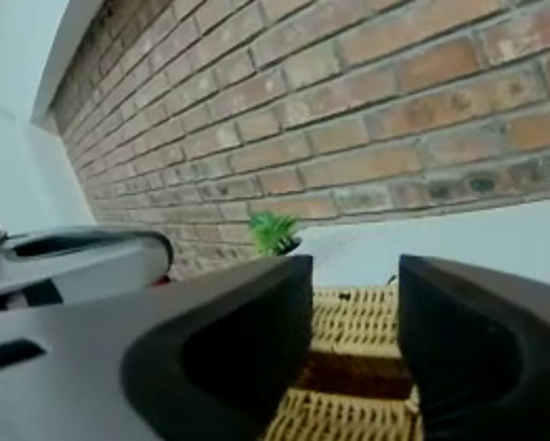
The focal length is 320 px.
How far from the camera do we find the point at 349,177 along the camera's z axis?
1.641 feet

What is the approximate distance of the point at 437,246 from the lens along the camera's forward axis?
386 millimetres

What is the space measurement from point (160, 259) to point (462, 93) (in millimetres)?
357

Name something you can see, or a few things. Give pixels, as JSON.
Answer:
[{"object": "box", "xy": [339, 429]}]

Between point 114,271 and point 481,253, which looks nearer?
point 114,271

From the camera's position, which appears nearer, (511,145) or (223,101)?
(511,145)

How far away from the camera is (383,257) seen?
1.432 feet

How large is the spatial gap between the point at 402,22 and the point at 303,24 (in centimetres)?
15.7

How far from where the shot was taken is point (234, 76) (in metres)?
0.55

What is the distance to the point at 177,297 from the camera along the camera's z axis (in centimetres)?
8.9

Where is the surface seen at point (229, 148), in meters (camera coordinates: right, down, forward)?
(-0.097, -0.146, 0.665)

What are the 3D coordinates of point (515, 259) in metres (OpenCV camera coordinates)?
(0.247, 0.060, 0.291)

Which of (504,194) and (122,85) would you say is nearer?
(504,194)

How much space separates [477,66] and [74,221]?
6.832 feet

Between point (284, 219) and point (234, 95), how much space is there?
27.2 cm

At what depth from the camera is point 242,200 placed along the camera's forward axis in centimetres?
72.8

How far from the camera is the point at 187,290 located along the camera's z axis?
0.09m

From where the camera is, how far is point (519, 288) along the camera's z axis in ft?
0.24
